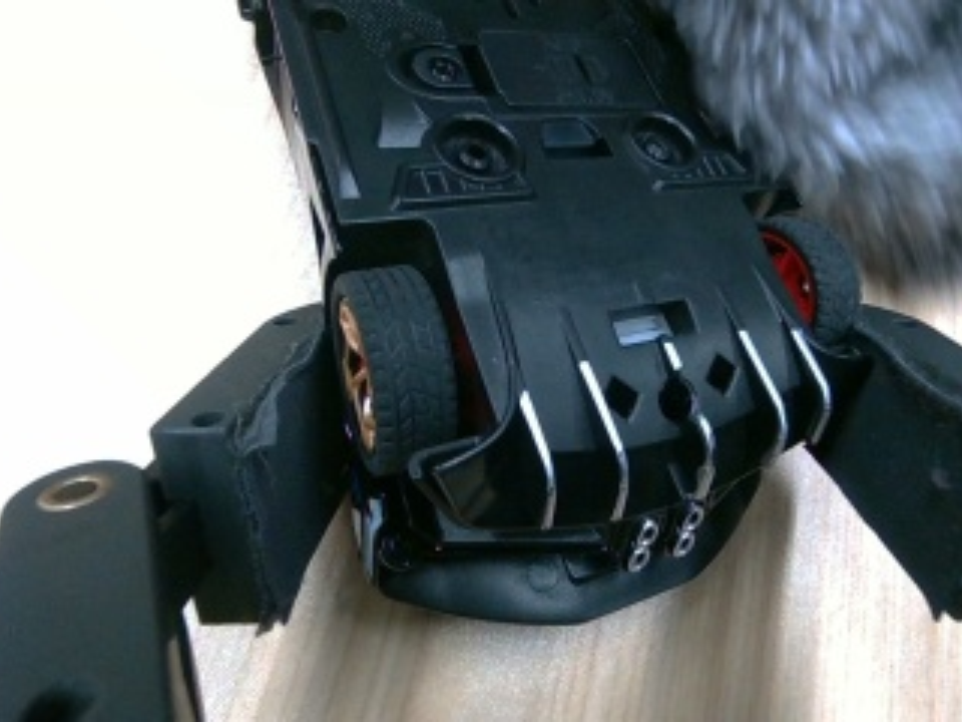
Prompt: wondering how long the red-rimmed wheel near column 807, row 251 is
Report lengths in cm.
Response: 1.6 centimeters.

